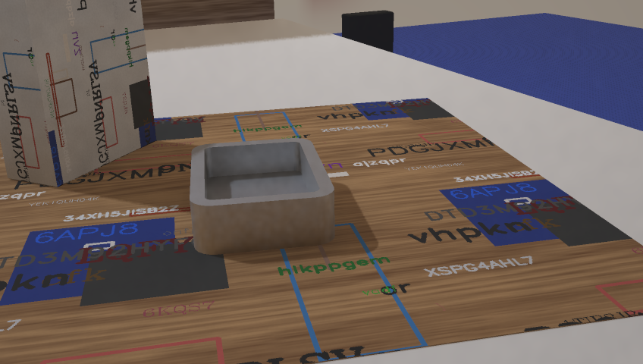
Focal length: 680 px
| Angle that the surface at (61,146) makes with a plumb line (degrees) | 0 |
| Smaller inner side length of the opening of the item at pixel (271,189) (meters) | 0.045 |
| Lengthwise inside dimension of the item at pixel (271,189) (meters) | 0.065 |
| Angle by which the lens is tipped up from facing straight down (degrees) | 69 |
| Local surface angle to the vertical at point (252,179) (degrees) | 90 |
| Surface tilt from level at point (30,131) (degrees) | 90 |
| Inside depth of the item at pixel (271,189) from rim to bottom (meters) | 0.015 |
